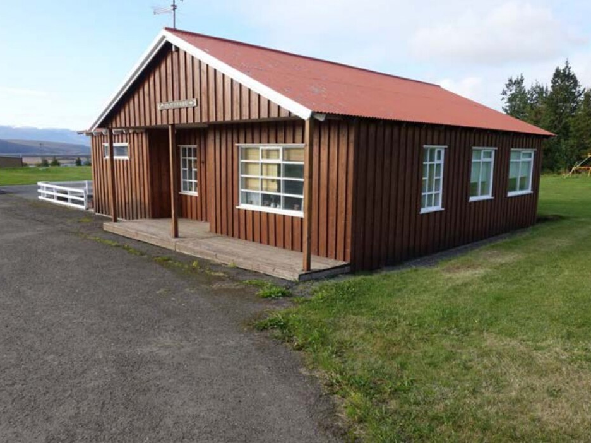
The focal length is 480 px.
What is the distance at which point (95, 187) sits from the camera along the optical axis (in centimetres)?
1695

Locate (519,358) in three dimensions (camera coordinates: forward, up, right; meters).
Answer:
(4.94, -1.40, 2.29)

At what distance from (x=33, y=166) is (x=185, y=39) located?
152ft

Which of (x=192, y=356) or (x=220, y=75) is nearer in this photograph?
(x=192, y=356)

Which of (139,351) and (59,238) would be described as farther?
(59,238)

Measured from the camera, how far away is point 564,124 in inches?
1868

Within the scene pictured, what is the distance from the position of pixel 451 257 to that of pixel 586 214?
30.3ft

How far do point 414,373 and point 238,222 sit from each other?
6740 mm

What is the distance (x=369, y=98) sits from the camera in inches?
399

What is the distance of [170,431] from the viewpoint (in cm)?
370

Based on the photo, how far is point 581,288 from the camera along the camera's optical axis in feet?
23.7

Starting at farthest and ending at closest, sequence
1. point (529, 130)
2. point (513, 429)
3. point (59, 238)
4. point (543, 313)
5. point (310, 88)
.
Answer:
point (529, 130) → point (59, 238) → point (310, 88) → point (543, 313) → point (513, 429)

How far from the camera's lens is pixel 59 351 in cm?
517

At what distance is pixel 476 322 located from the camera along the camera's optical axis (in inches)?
232

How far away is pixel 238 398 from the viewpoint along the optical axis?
4218 millimetres

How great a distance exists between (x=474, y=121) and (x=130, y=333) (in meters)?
9.67

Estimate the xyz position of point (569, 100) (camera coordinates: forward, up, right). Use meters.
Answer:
(51.00, 12.77, 28.90)

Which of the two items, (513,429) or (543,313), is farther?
(543,313)

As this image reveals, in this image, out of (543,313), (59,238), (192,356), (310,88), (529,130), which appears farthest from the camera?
(529,130)

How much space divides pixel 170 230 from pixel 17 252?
11.0ft

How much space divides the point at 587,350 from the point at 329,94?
6083mm

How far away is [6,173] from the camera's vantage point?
39.5 meters

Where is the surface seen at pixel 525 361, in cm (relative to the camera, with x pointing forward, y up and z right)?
(488, -141, 232)
